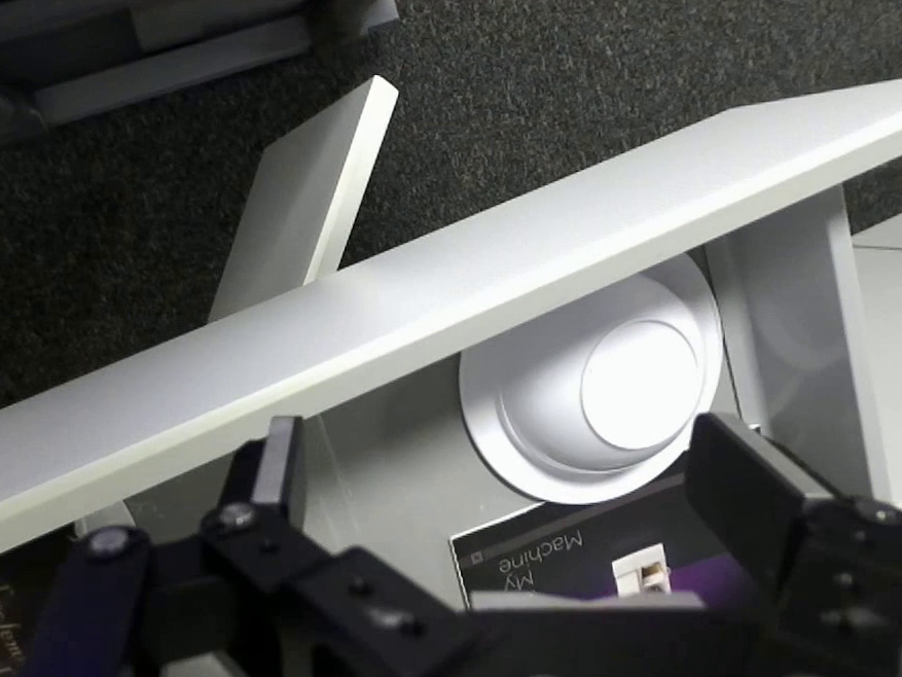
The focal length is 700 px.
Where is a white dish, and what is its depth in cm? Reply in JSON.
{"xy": [638, 389], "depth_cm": 36.3}
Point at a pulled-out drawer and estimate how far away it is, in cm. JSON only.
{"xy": [364, 321], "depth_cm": 26.2}
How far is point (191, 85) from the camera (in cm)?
98.3
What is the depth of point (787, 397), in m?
0.42
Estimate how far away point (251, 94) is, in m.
1.00
